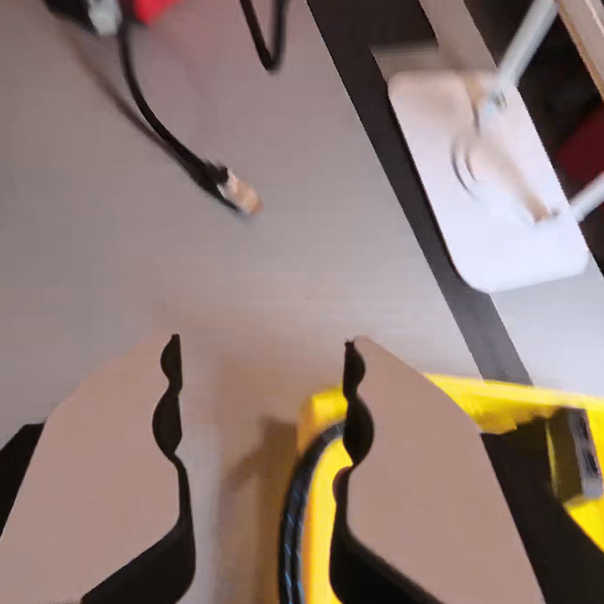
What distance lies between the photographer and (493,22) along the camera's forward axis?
1.90 metres

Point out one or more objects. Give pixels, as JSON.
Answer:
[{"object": "loose cable plug", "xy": [234, 191]}]

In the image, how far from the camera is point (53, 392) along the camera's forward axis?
29.7 cm

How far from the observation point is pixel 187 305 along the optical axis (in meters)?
0.35

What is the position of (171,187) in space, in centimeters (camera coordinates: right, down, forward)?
(-10.5, -8.6, 38.7)

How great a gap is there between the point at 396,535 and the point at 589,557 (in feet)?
0.09

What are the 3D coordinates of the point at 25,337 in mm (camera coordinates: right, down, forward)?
(-186, 25, 305)

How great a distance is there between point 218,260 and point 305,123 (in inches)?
6.50

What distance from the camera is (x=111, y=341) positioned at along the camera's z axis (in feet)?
1.06

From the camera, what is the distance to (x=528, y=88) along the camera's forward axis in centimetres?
183.3

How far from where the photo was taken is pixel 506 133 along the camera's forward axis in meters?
0.54

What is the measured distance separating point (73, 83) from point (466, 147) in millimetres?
358

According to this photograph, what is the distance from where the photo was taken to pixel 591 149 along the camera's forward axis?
1633 mm

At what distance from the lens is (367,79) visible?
50.7 cm

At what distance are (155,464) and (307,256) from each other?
334 millimetres
